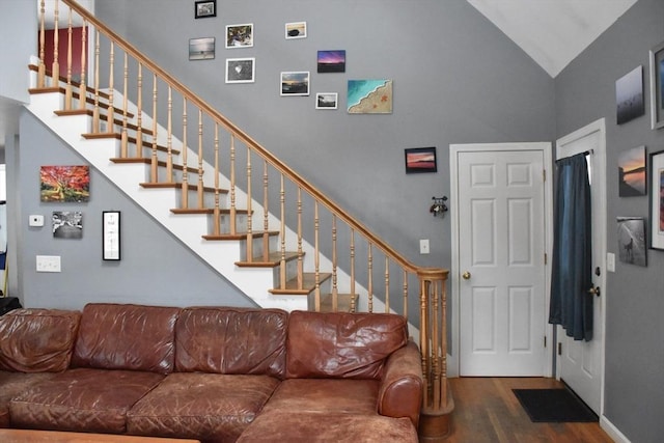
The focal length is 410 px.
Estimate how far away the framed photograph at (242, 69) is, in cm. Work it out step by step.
Opposite edges: (225, 70), (255, 70)
Physical size ~ 28.3 cm
Size in the image = 255 - 225 = 30 px
Distance from the camera = focal length * physical size / size in the image = 410 * 28.3 / 30 = 386.8 cm
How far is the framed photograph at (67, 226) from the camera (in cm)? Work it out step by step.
Opposite edges: (51, 225), (82, 225)
Physical size ~ 23.3 cm
Size in the image = 82 - 51 = 31 px
Distance from the camera = focal length * physical size / size in the image = 410 * 23.3 / 31 = 308.2 cm
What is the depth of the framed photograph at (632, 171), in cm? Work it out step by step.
Opposite edges: (632, 148), (633, 197)
Physical size ~ 28.1 cm
Size in the image = sqrt((633 - 632)**2 + (197 - 148)**2) = 49 px
Distance from the camera = focal length * physical size / size in the image = 410 * 28.1 / 49 = 235.1 cm
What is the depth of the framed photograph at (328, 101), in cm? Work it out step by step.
Opposite edges: (315, 101), (338, 101)
Physical size ~ 20.6 cm
Size in the image = 338 - 315 = 23 px
Distance from the camera = focal length * physical size / size in the image = 410 * 20.6 / 23 = 367.2 cm
